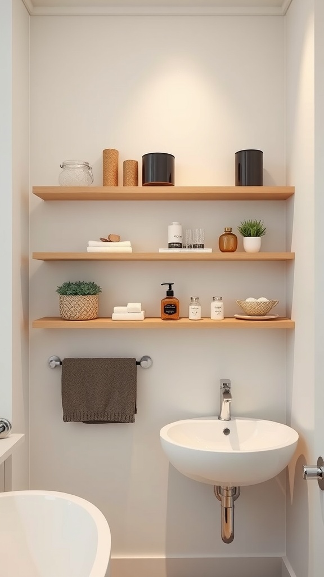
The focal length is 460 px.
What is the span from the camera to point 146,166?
2064 millimetres

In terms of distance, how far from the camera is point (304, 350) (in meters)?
1.92

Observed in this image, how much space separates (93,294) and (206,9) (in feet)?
4.81

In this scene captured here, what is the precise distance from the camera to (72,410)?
2109 millimetres

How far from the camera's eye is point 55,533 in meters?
1.41

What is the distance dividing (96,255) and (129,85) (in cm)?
87

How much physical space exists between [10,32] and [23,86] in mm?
238

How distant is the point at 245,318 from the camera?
206cm

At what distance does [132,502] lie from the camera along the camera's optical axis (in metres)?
2.21

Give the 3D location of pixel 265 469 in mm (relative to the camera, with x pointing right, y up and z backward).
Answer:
(413, -719, -1811)

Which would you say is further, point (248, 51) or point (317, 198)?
point (248, 51)

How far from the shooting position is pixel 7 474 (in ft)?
6.13

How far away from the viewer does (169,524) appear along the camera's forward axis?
2211mm

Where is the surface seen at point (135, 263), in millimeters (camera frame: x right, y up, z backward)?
(-128, 122, -2221)

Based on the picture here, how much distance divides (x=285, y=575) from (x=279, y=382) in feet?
2.91

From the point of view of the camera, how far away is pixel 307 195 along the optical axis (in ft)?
6.10

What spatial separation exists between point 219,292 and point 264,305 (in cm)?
27

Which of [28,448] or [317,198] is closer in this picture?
[317,198]

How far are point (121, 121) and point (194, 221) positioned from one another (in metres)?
0.60

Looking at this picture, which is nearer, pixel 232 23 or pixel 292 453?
pixel 292 453

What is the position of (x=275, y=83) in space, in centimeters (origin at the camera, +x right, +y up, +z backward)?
(55, 100, -221)
